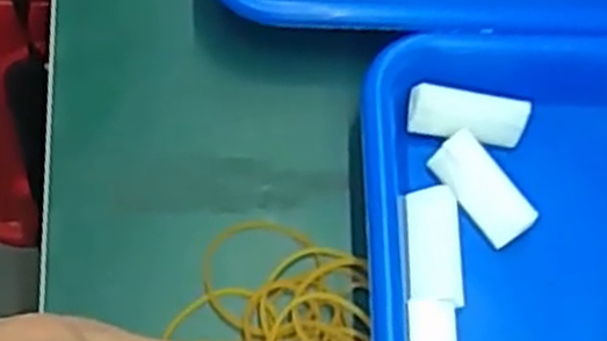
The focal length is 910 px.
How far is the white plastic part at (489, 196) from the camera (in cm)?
35.7
